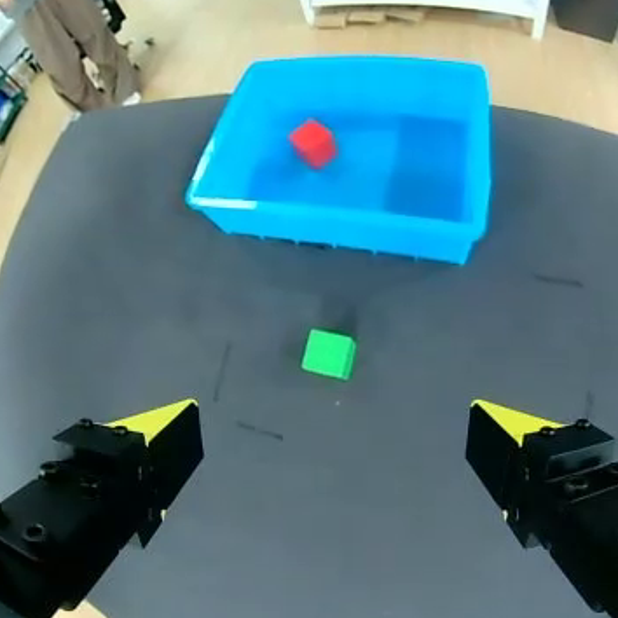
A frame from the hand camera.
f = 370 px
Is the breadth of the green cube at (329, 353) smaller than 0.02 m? nope
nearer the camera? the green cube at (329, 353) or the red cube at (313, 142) green cube
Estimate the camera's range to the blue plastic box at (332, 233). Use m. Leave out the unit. 0.281
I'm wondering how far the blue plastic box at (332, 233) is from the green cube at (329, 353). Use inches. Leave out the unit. 3.6
